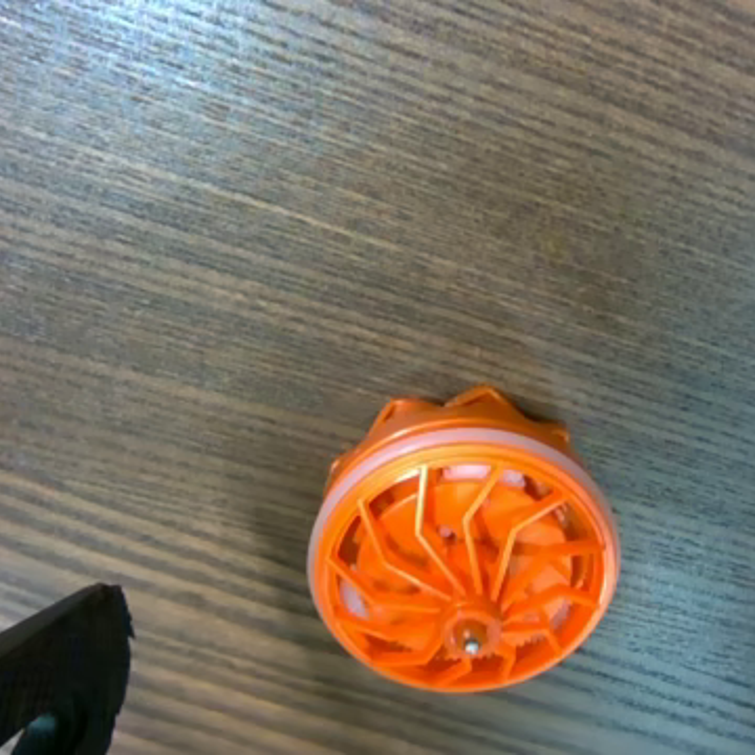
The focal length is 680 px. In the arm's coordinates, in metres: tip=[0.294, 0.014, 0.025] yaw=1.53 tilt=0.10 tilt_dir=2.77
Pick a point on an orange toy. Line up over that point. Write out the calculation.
Orange toy: pixel (464, 552)
Going straight down, the gripper lands at: (451, 587)
Gap right in the picture ≈ 0.002 m
Gap up in the picture ≈ 0.002 m
Picture right, in the arm's axes = (cos(yaw), sin(yaw)) = (cos(1.53), sin(1.53)) = (0.041, 0.999)
Picture up, in the arm's axes = (-sin(yaw), cos(yaw)) = (-0.999, 0.041)
Move = gap right * picture right + gap up * picture up = 0.002 * (0.041, 0.999) + 0.002 * (-0.999, 0.041) = (-0.002, 0.002) m
Goal = tip + move = (0.294, 0.014) + (-0.002, 0.002) = (0.292, 0.016) m
Length of the move = sqrt((-0.002)^2 + 0.002^2) = 0.003 m
Lined up to begin with (within 0.02 m)? 0.003 < 0.02, so yes
